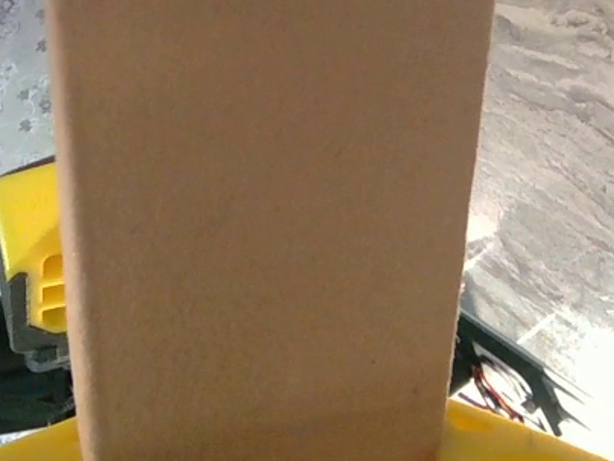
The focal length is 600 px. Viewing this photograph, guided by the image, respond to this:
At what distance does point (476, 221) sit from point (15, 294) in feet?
0.735

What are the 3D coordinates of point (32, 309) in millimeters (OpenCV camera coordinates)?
(-89, 26, 187)

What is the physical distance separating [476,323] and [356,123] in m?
0.387

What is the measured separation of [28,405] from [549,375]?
295 millimetres

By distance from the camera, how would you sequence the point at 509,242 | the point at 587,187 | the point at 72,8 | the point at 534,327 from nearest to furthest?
the point at 72,8 < the point at 587,187 < the point at 509,242 < the point at 534,327

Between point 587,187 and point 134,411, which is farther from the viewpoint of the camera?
point 587,187

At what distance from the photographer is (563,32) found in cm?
17.3

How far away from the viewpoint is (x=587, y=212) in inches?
8.76

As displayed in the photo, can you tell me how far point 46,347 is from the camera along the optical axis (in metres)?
0.206

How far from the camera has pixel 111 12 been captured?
0.166ft

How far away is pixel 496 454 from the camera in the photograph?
7.5cm

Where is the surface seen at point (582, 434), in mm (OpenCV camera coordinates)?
(165, 122, 373)

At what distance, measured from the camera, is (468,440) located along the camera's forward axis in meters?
0.078

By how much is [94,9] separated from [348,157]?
1.09 inches

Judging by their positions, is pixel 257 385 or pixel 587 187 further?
pixel 587 187

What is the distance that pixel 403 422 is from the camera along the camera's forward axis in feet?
0.235

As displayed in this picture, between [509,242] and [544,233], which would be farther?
[509,242]

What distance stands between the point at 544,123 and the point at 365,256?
0.169 meters

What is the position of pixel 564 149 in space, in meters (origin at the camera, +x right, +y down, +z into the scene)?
(0.088, -0.028, 0.210)

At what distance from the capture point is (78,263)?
0.057m

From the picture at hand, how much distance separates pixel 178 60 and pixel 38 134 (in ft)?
2.076

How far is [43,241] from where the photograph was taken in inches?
6.82

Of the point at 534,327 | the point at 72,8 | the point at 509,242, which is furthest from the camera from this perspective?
the point at 534,327
